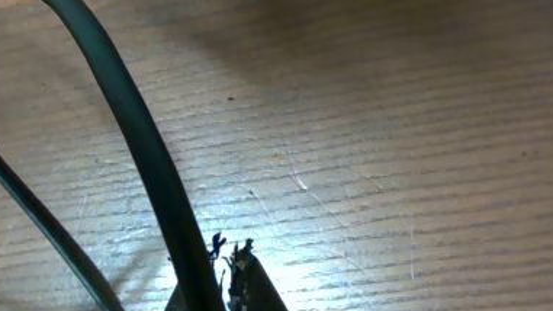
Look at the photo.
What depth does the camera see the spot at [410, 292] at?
18.2 cm
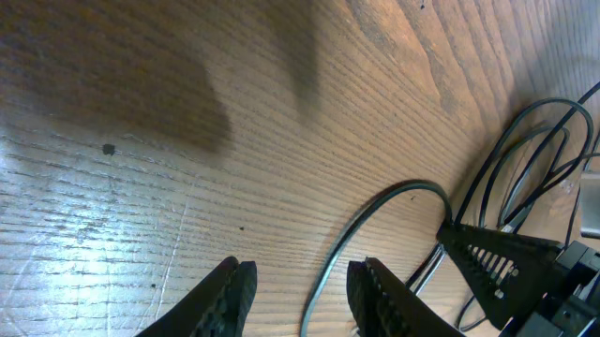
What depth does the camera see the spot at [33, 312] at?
10.4 cm
